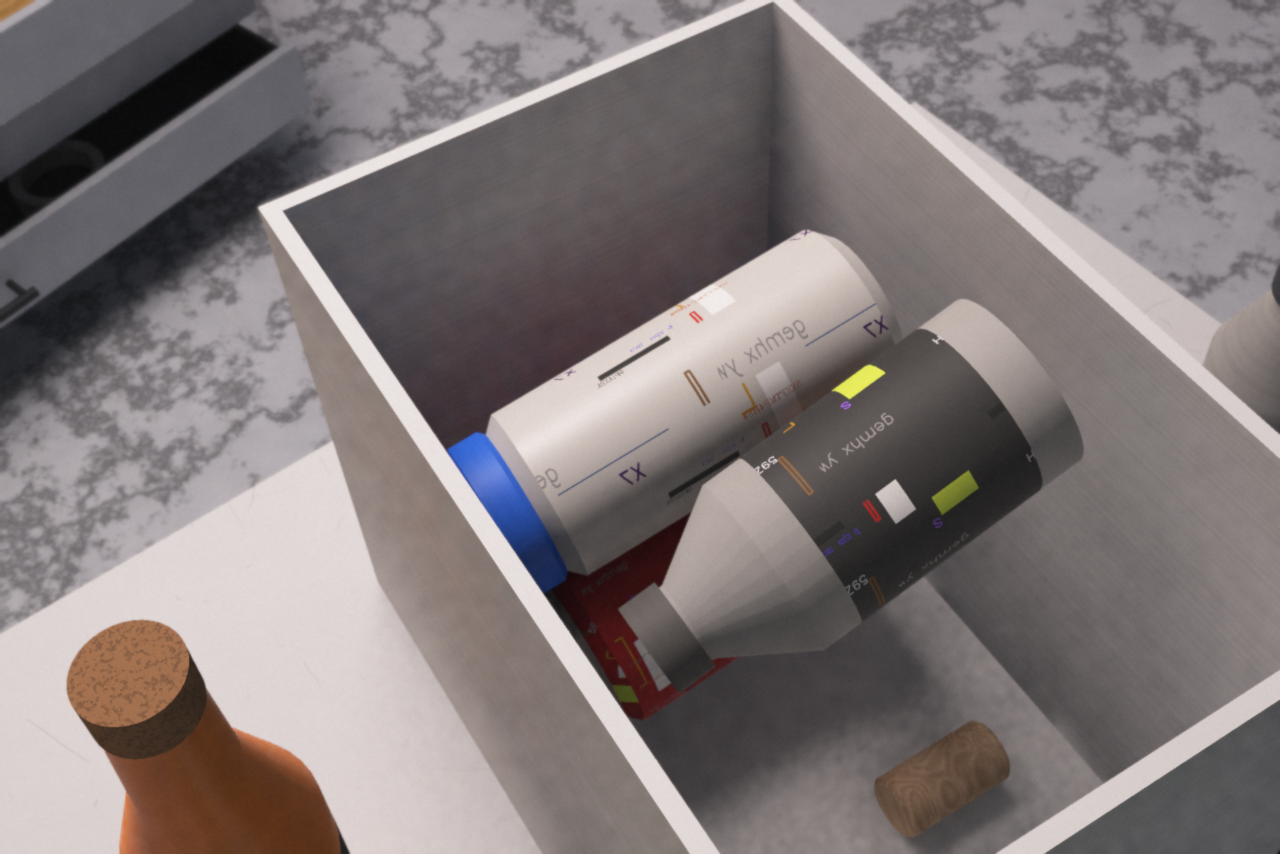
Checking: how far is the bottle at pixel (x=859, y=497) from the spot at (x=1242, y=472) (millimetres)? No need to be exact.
The vector from the bottle at pixel (x=859, y=497) to the spot at (x=1242, y=472) has a length of 109 mm.
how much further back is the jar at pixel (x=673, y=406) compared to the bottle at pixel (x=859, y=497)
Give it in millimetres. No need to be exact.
The jar at pixel (x=673, y=406) is more remote from the camera than the bottle at pixel (x=859, y=497) by 67 mm.
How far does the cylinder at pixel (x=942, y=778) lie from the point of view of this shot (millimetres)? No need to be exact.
The camera is separated from the cylinder at pixel (x=942, y=778) by 585 mm.
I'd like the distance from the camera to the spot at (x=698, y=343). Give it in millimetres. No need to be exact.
The spot at (x=698, y=343) is at a depth of 511 mm.
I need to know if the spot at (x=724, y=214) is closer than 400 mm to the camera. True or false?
false
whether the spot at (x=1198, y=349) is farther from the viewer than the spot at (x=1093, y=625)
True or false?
true
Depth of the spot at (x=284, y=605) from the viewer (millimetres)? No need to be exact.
Measured from the camera, the spot at (x=284, y=605) is 676 mm away.
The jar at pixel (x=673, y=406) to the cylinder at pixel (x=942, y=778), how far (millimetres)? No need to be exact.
Taking depth into account, the jar at pixel (x=673, y=406) and the cylinder at pixel (x=942, y=778) are 187 mm apart.
